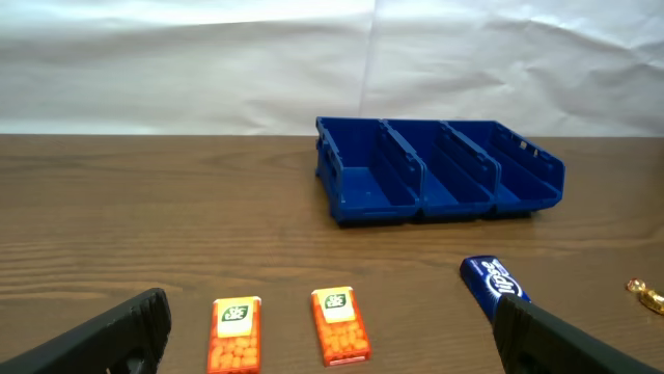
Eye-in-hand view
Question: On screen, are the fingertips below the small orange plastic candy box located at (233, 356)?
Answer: No

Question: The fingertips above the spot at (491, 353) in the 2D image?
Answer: Yes

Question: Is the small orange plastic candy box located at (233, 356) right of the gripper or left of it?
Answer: Left

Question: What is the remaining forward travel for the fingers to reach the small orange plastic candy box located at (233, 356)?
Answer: About 87 mm

